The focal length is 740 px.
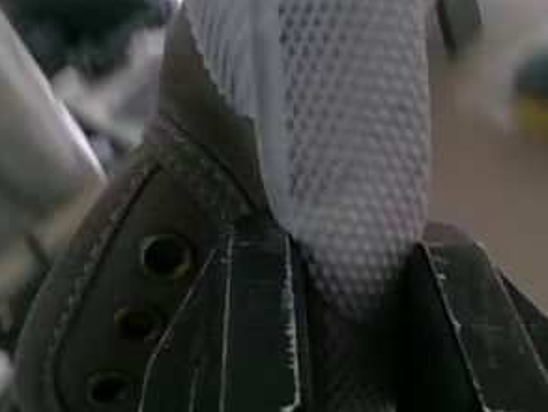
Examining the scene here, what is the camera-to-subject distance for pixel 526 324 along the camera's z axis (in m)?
0.071

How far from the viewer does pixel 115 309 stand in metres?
0.122

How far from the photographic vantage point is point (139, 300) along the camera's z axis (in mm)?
122

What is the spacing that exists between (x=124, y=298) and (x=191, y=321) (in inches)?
2.10

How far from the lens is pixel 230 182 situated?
0.366 ft

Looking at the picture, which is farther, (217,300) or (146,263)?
(146,263)

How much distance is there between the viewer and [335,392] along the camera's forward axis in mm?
88

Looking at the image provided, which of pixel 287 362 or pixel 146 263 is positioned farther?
pixel 146 263

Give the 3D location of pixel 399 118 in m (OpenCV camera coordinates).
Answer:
(0.014, -0.010, 0.083)

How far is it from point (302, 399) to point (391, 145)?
0.032 metres

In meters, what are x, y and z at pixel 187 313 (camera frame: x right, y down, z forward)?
(-0.008, 0.011, 0.073)

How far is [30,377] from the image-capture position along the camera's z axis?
0.404 ft

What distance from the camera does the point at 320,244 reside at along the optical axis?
0.272 feet

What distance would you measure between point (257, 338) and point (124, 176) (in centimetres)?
6.7

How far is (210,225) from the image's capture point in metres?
0.117

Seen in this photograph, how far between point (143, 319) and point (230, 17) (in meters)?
0.056

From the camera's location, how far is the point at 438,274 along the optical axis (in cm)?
7.8

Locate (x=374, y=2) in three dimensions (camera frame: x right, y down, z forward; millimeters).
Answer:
(12, -23, 85)

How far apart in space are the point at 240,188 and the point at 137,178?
0.074 ft
